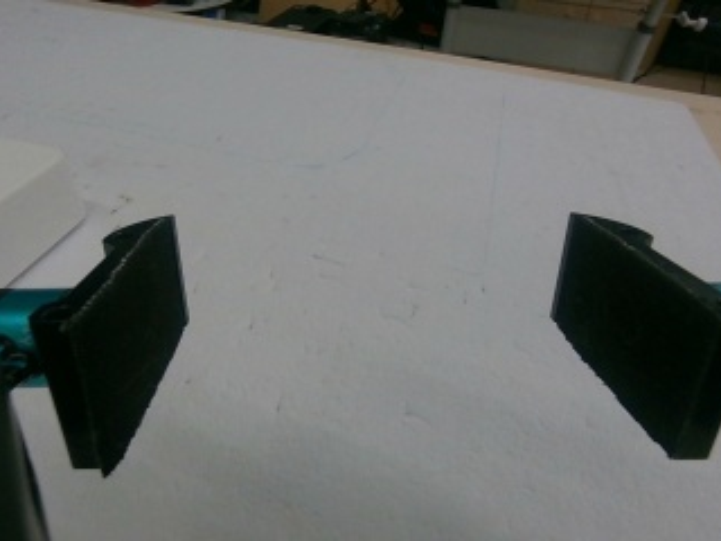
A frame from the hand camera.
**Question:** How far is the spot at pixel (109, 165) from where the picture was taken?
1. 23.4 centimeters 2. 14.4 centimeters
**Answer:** 1

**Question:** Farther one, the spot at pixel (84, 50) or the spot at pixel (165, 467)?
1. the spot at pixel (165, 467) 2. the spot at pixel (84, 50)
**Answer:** 2

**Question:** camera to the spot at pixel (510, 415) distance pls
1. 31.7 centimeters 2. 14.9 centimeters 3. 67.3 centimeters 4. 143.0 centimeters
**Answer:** 2

